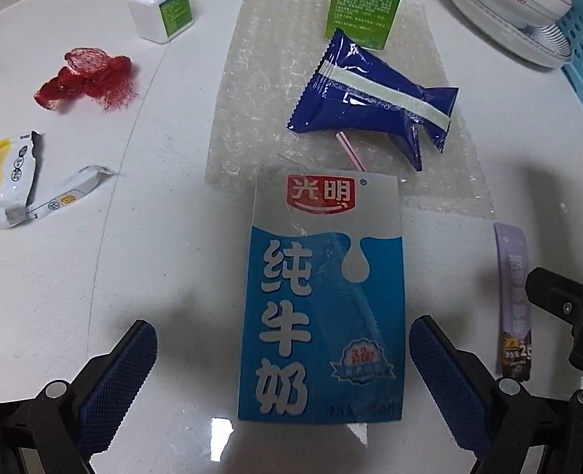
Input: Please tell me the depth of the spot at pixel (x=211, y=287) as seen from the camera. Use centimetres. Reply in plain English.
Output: Relative to the camera, the spot at pixel (x=211, y=287) sits at a depth of 15.6 cm.
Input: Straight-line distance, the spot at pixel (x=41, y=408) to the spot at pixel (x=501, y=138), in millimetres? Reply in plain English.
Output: The vector from the spot at pixel (x=41, y=408) to the spot at pixel (x=501, y=138) has a length of 298 mm.
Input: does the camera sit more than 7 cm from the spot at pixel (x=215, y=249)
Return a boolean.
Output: True
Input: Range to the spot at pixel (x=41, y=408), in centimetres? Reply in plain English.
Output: The spot at pixel (x=41, y=408) has a depth from the camera of 5.2 cm.
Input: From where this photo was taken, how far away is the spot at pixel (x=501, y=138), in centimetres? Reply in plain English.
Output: The spot at pixel (x=501, y=138) has a depth from the camera of 20.2 cm.
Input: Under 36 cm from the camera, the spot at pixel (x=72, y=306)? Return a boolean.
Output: True
